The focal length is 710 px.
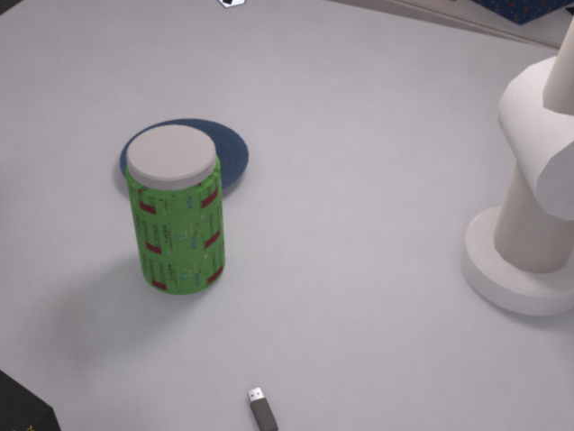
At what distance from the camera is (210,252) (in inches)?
26.91

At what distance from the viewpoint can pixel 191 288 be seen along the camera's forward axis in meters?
0.70

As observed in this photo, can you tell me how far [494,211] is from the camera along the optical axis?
0.76m

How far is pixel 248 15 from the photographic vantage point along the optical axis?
1.13 meters

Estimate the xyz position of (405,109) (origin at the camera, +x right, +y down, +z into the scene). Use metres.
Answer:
(0.159, -0.141, 0.952)

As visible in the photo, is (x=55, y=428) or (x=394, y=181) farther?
(x=394, y=181)

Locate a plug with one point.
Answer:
(261, 411)

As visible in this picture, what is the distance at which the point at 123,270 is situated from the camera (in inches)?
28.86

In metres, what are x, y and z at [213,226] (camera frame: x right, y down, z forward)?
(-0.069, 0.011, 0.666)

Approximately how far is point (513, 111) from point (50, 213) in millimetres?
499

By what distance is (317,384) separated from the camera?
0.64 metres

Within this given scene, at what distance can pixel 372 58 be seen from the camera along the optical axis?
104.5 centimetres

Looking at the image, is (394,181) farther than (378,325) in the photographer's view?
Yes

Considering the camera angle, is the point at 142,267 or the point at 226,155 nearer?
the point at 142,267

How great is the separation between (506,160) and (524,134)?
27.5 cm

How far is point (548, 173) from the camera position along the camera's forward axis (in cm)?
58.3

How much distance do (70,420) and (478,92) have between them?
68.0 cm

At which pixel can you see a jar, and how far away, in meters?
(177, 208), 0.625 meters

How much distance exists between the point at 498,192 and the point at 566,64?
28.3cm
